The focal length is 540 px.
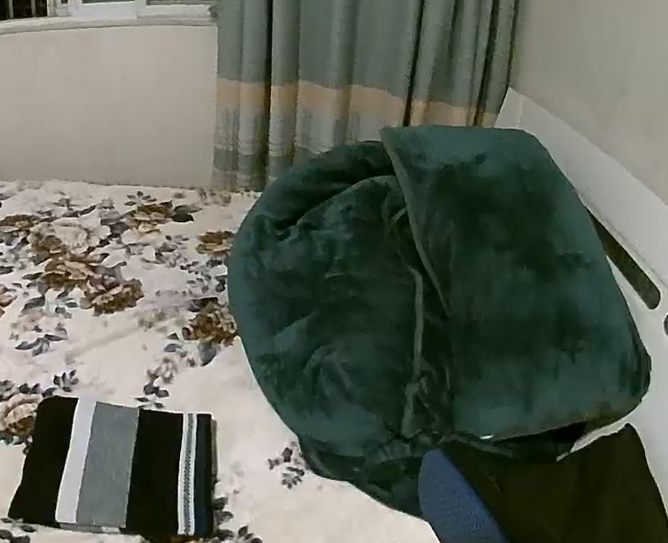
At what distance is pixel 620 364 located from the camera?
0.828 m

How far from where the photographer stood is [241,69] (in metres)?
1.504

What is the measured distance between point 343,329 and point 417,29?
3.467 ft

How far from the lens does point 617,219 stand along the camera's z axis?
992 mm

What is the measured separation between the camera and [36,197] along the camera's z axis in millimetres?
1404

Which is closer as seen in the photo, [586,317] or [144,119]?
[586,317]

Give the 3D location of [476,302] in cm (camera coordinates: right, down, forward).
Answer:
(24.8, 5.1, 90.7)

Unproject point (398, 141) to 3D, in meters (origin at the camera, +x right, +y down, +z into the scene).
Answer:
(0.146, -0.275, 1.137)

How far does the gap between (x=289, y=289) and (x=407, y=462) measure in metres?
0.362

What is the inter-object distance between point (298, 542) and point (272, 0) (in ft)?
4.571

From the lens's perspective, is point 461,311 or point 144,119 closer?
point 461,311

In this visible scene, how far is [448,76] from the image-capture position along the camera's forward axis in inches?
63.67

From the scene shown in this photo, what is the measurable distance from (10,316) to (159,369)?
1.182 feet

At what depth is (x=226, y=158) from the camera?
1655mm

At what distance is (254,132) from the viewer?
1622 mm

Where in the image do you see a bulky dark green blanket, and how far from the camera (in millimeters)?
(434,316), 935 millimeters

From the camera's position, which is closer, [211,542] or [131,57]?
[211,542]

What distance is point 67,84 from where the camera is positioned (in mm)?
1568
